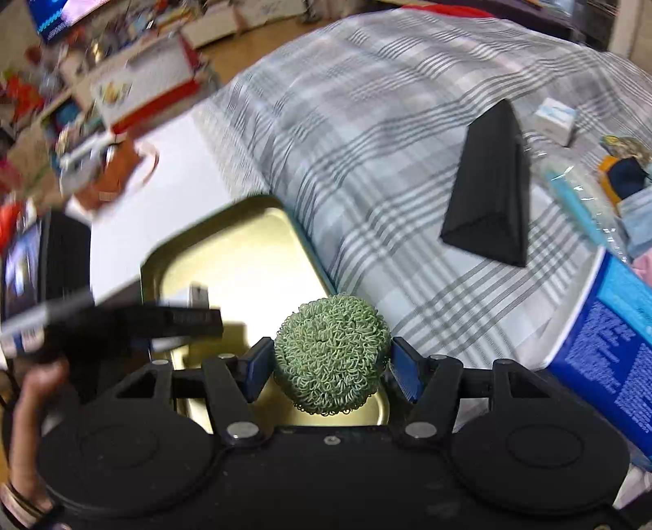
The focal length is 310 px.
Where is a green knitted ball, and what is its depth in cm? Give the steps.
Location: (331, 348)
Edges: (275, 354), (388, 354)
Span in the image = 388 - 275 = 113 px
True span ~ 4.8 cm
Depth = focal length * true span / span in the image = 310 * 4.8 / 113 = 13.2 cm
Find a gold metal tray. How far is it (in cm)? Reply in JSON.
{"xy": [259, 271], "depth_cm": 33.0}
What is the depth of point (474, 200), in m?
0.207
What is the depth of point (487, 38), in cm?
37.9
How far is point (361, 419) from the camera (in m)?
0.232
